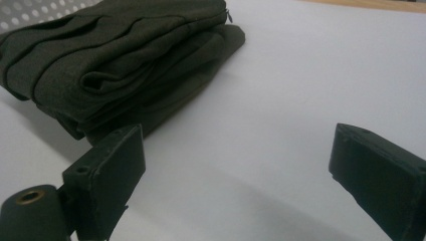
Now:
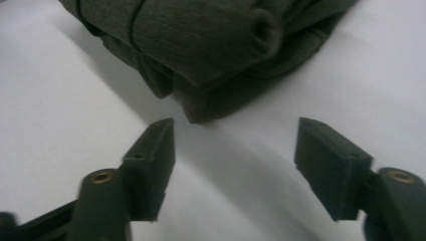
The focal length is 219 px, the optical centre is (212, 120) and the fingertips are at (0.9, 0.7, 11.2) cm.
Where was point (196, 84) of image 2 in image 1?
[80, 120]
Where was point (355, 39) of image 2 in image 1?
[233, 76]
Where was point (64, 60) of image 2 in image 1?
[2, 125]
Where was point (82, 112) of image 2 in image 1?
[15, 163]
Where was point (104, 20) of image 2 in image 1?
[20, 88]
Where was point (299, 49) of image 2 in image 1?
[180, 88]
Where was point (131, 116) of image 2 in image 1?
[57, 159]
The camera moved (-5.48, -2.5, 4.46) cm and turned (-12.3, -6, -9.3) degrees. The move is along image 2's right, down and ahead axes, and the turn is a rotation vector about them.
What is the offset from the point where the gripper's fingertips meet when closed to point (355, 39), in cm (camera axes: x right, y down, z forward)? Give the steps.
Same point in image 1: (233, 76)
Lens distortion: small
Without the rotation = (233, 76) rotated by (12.3, 6, 9.3) degrees = (270, 29)
Shift in x = 270 - 355 = -85 px
Pixels from centre = 270 - 212 = 58 px
Depth = (focal length * move right - pixels from centre * move ahead) / shift = (219 * (-5.48) - 58 * 4.46) / (-85) = (-1200.12 - 258.68) / (-85) = -1458.8 / (-85) = 17.2 cm
Right of the camera = (x - centre x) * depth / focal length = (355 - 212) * 17.2 / 219 = 11.2 cm
Down from the camera = (y - centre y) * depth / focal length = (39 - 120) * 17.2 / 219 = -6.4 cm
Offset = (right, down, depth) - fingertips = (11.2, -6.4, 17.2) - (0.9, 0.7, 11.2) = (10.3, -7.1, 6.0) cm
Between the fingers? no
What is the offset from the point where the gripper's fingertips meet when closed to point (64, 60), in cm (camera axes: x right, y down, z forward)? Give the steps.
Same point in image 1: (2, 125)
Lens distortion: small
Without the rotation = (2, 125) rotated by (12.3, 6, 9.3) degrees = (42, 49)
Shift in x = 42 - 64 = -22 px
Pixels from centre = 42 - 212 = -170 px
Depth = (focal length * move right - pixels from centre * move ahead) / shift = (219 * (-5.48) - (-170) * 4.46) / (-22) = (-1200.12 - (-758.2)) / (-22) = -441.92 / (-22) = 20.1 cm
Right of the camera = (x - centre x) * depth / focal length = (64 - 212) * 20.1 / 219 = -13.6 cm
Down from the camera = (y - centre y) * depth / focal length = (60 - 120) * 20.1 / 219 = -5.5 cm
Offset = (right, down, depth) - fingertips = (-13.6, -5.5, 20.1) - (0.9, 0.7, 11.2) = (-14.5, -6.2, 8.9) cm
Between the fingers? no
